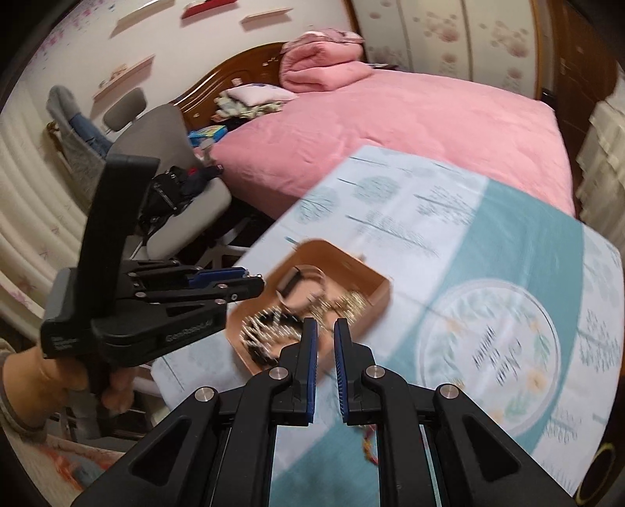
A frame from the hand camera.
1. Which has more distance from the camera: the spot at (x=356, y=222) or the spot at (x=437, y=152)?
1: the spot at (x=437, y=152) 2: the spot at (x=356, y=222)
1
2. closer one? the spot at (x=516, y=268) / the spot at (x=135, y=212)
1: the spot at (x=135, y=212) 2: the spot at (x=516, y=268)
1
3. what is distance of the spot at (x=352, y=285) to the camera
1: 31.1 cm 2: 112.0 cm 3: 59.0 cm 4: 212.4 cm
1
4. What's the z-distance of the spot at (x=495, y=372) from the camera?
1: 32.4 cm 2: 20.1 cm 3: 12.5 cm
2
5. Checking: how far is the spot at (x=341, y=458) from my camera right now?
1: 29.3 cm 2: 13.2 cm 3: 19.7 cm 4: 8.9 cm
3
